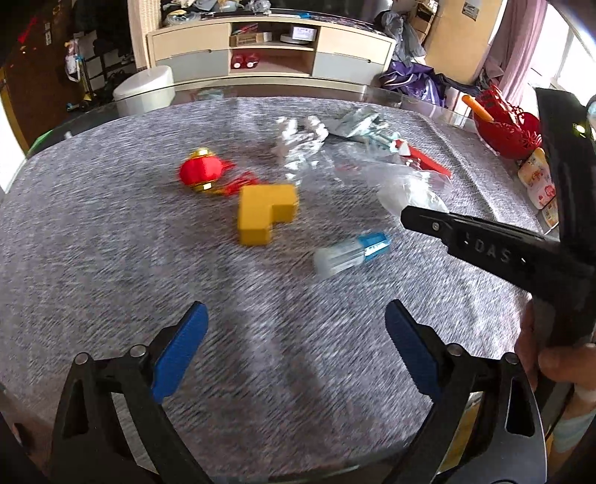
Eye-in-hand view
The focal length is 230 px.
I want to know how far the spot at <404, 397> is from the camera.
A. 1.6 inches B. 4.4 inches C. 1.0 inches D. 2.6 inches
B

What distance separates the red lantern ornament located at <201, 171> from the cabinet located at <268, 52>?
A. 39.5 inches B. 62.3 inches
B

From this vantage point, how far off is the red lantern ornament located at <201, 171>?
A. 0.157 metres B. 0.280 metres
A

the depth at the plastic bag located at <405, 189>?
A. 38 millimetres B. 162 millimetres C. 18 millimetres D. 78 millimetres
B

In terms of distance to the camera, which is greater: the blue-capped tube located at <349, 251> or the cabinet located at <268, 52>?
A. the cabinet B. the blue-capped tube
A

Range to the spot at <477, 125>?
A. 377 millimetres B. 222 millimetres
A

